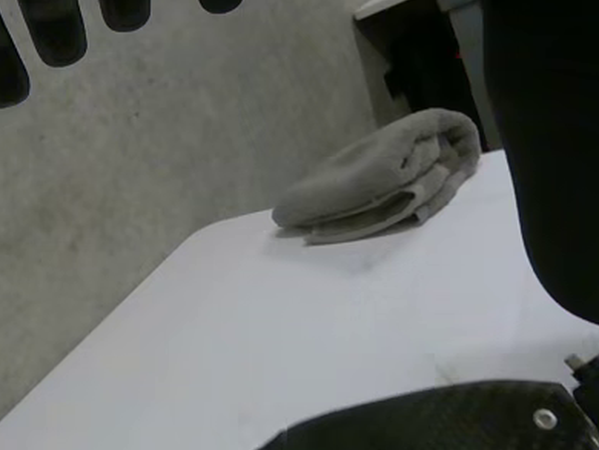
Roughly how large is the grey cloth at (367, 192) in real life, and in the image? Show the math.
Physical span: about 23.0 cm
Endpoints: (301, 228), (477, 135)
Apparent span = sqrt((477 - 301)^2 + (228 - 135)^2) = 199 px
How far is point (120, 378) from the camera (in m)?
0.633
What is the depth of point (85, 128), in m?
0.854
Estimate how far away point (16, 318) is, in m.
0.718
